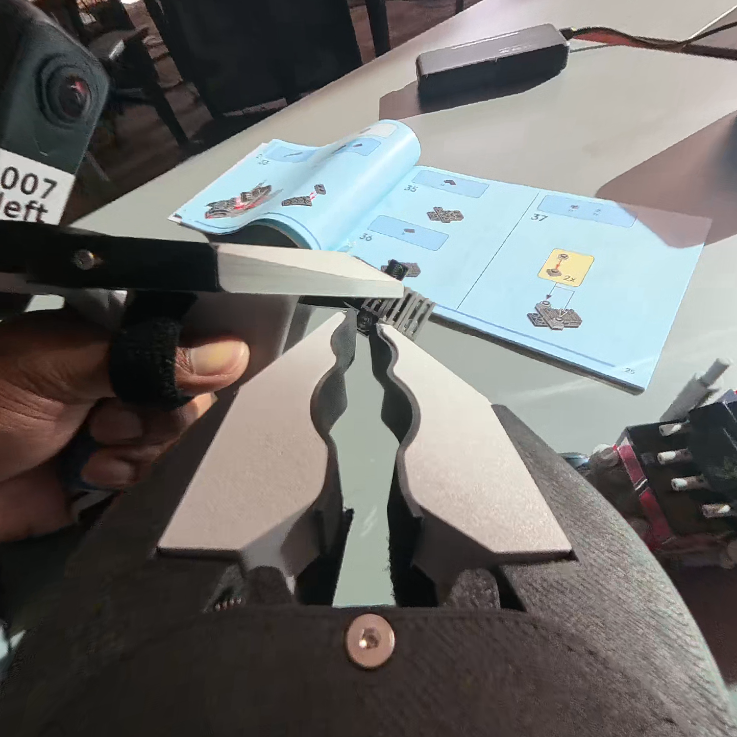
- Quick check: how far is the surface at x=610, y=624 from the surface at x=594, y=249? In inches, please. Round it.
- 9 inches
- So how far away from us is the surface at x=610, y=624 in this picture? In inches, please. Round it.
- 2 inches
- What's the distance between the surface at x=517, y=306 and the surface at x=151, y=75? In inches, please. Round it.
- 48 inches
